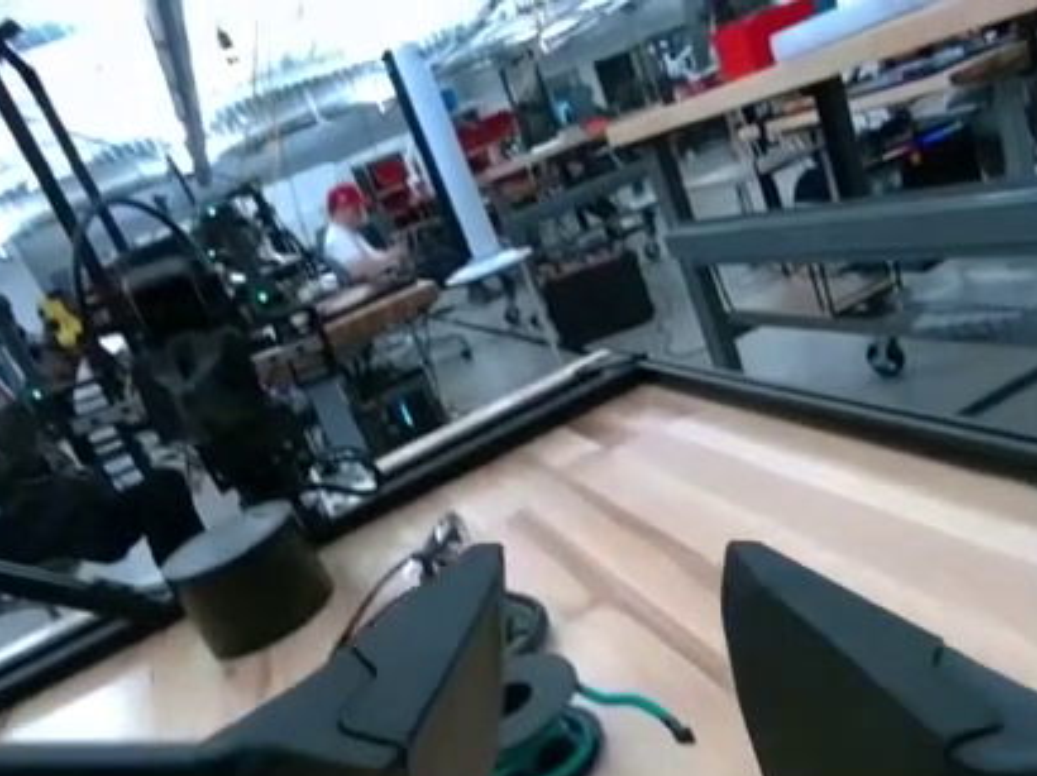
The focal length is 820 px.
### Measure the width of the spool at pixel (x=249, y=577) from the image. Use inches. Just the number.
3.9

